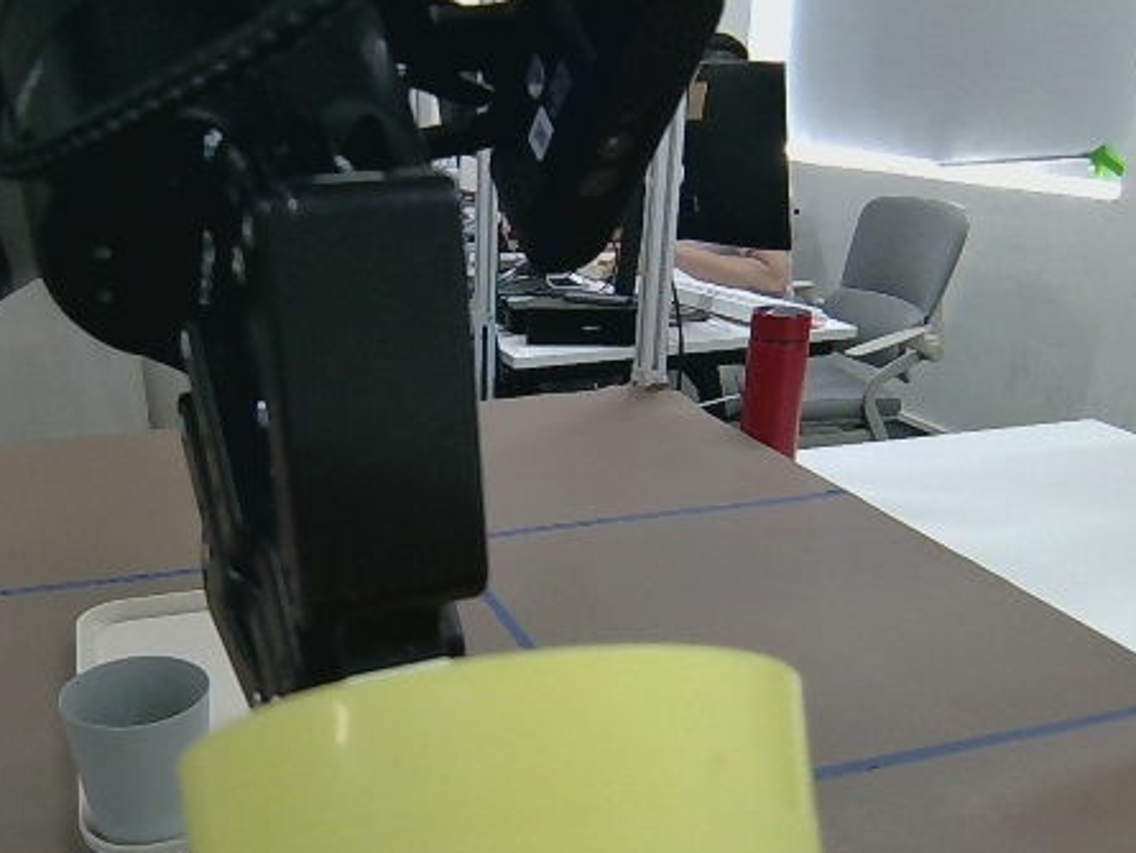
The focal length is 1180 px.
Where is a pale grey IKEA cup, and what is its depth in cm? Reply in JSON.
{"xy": [131, 711], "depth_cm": 65.8}
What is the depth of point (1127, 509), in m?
1.354
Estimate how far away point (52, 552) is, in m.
1.001
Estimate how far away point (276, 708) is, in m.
0.121
